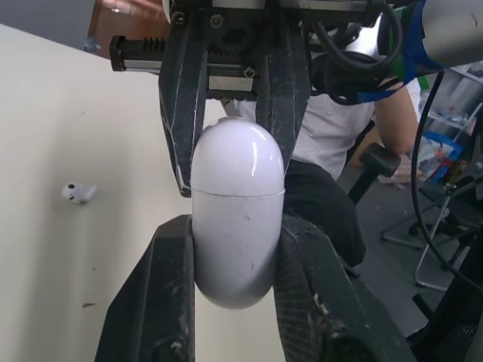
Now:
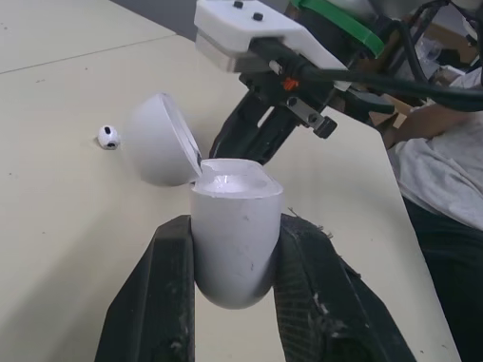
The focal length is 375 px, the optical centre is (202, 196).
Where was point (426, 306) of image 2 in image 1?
hidden
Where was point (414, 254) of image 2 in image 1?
hidden
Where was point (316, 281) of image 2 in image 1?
on the gripper
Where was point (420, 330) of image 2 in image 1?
hidden
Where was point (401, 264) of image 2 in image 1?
hidden
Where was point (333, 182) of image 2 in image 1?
hidden
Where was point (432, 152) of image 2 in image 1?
hidden
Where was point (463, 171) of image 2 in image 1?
hidden
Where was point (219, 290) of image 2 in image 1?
on the gripper
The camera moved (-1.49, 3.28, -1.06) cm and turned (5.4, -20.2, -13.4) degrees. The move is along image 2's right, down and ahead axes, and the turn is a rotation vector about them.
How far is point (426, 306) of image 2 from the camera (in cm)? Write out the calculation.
In image 1: hidden, so can't triangulate
Estimated depth ≈ 27.1 cm
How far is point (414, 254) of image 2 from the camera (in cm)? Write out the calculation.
In image 1: hidden, so can't triangulate
Estimated depth ≈ 32.5 cm
